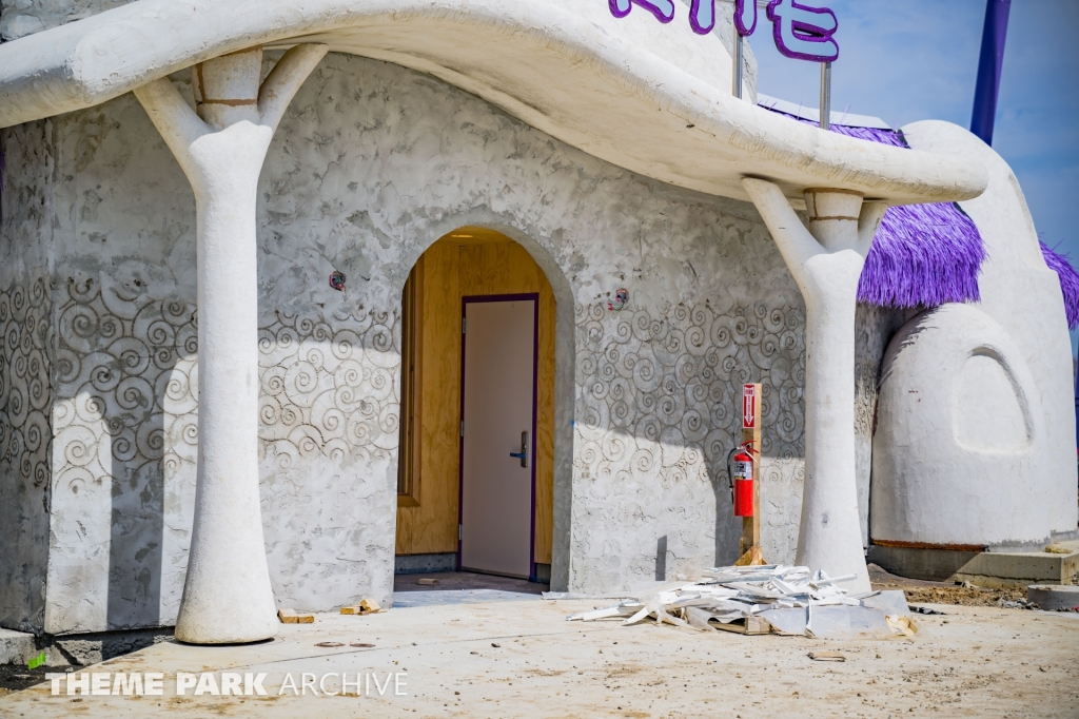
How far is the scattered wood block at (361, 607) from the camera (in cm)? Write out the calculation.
Endpoints: (340, 610), (379, 605)
Actual size ≈ 27.2 cm
Size in pixels = √((379 − 340)² + (610 − 605)²) = 39 px
Focal length ≈ 1180 px
Distance from the camera = focal length × actual size / size in pixels = 1180 × 27.2 / 39 = 823.0 cm
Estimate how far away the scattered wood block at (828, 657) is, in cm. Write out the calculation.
Endpoints: (807, 655), (845, 657)
Actual size ≈ 22.9 cm
Size in pixels = √((845 − 807)² + (657 − 655)²) = 38 px
Distance from the camera = focal length × actual size / size in pixels = 1180 × 22.9 / 38 = 711.1 cm
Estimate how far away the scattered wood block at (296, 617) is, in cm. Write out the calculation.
Endpoints: (277, 616), (314, 617)
Actual size ≈ 23.3 cm
Size in pixels = √((314 − 277)² + (617 − 616)²) = 37 px
Distance from the camera = focal length × actual size / size in pixels = 1180 × 23.3 / 37 = 743.1 cm
